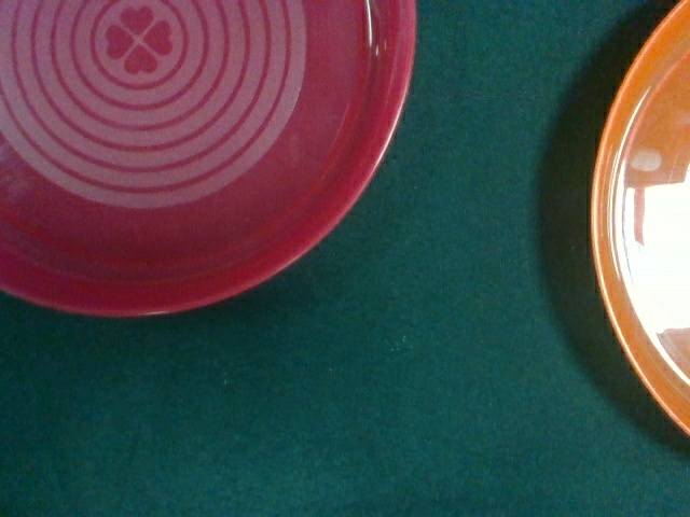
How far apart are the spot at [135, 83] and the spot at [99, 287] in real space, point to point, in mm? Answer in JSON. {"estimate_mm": 70}
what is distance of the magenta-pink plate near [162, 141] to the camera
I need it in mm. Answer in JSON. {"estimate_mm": 227}
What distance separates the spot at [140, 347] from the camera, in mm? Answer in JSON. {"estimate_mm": 230}
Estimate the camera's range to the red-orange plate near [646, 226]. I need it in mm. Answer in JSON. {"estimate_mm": 224}
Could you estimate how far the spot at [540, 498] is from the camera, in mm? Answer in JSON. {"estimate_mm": 228}
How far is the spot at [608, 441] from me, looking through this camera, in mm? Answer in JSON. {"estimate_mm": 227}
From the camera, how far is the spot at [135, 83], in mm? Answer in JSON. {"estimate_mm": 226}
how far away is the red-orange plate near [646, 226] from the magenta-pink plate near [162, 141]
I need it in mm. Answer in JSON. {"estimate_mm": 167}
